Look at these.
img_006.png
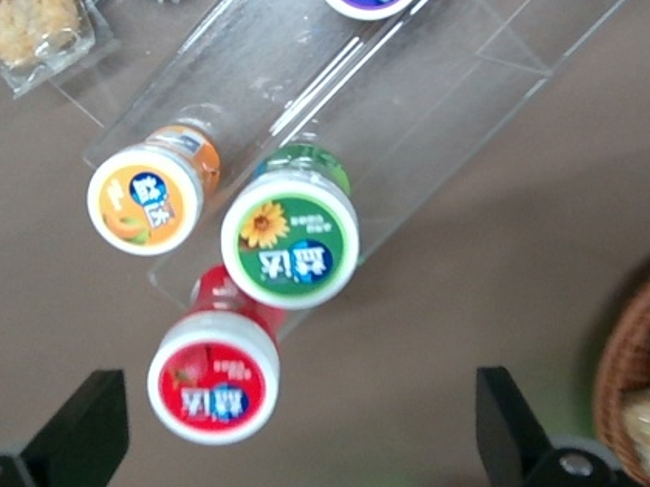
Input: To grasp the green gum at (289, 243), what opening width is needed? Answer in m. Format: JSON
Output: {"value_m": 0.05}
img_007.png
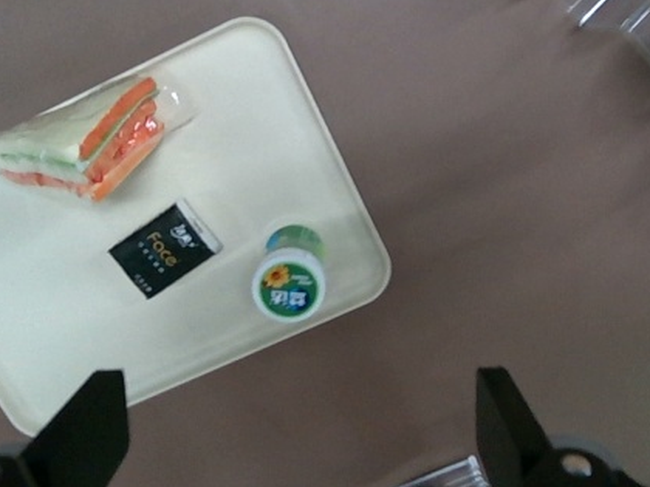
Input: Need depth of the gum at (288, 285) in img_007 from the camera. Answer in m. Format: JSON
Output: {"value_m": 0.44}
